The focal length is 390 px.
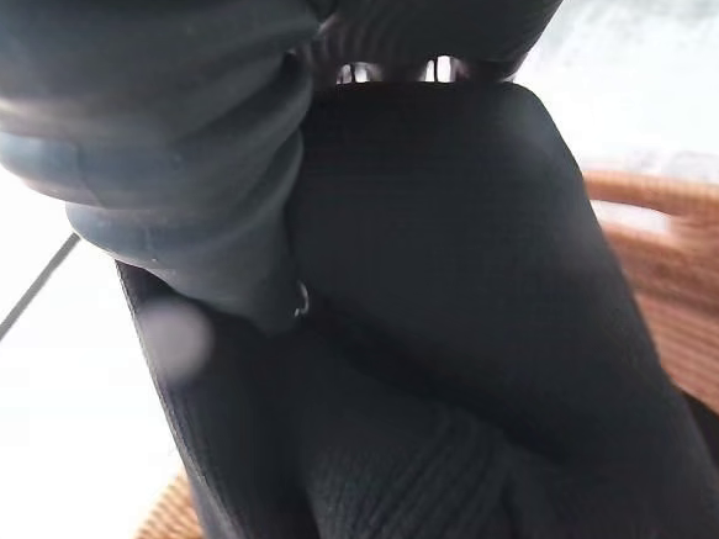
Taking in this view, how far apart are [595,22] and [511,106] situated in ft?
2.412

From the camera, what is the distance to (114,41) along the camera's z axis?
38 mm

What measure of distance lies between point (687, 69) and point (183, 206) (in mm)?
686

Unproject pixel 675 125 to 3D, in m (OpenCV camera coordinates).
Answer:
(0.373, -0.170, 0.498)

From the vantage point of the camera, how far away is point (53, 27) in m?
0.036

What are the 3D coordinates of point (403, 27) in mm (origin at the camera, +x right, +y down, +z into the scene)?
(8, -43, 72)

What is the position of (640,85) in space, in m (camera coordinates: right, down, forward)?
(0.366, -0.239, 0.548)

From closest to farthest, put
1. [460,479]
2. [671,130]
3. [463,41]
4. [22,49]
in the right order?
1. [22,49]
2. [460,479]
3. [463,41]
4. [671,130]

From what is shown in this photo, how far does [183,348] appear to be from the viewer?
0.220 ft

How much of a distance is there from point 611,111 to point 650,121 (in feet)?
0.166

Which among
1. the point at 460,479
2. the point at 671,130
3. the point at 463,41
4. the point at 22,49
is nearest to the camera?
the point at 22,49

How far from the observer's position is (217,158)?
5.1 cm

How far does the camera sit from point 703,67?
517mm

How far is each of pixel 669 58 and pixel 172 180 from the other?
704 millimetres

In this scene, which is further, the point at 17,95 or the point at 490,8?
the point at 490,8

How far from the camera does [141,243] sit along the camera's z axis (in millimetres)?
59

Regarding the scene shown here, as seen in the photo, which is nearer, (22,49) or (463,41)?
(22,49)

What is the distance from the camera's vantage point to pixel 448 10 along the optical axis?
7.0 cm

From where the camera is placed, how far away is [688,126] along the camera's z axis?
0.488 meters

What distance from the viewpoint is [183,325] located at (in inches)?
2.71

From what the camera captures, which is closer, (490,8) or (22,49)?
(22,49)

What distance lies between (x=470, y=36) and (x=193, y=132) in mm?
57

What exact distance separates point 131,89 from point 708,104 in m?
0.646
